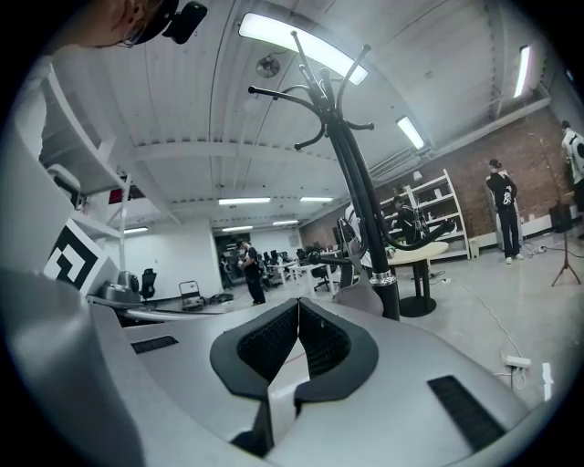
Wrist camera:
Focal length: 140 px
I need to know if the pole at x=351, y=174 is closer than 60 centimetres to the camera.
yes
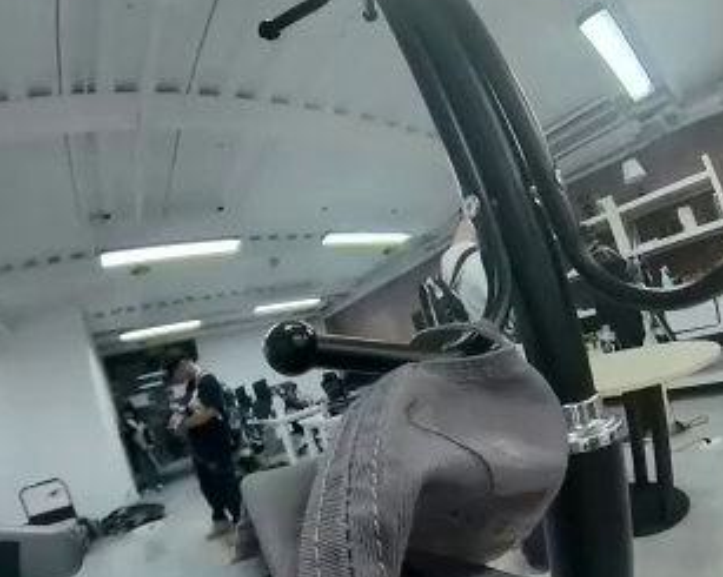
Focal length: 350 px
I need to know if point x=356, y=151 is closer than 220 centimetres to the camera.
no
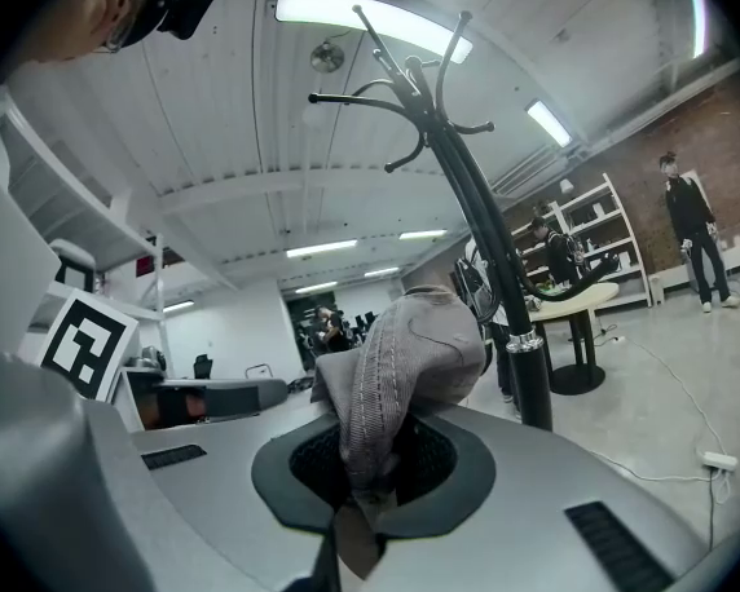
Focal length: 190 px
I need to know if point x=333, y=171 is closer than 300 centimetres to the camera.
yes
